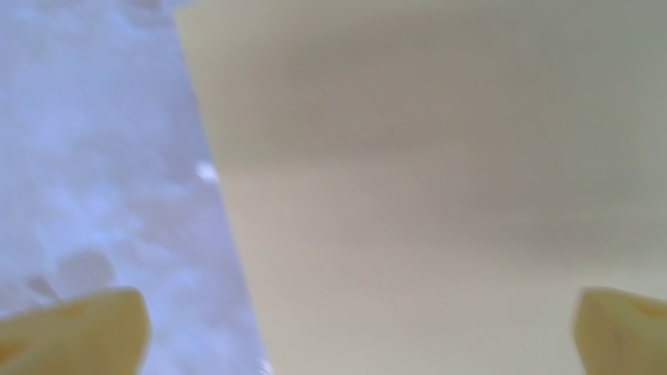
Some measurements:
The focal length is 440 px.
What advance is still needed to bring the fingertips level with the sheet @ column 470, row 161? It's 4.6 cm.
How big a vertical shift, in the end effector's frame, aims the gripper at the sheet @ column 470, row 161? Estimate: 1.1 cm up.
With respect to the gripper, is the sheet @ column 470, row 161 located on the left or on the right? It's right for the sheet @ column 470, row 161.
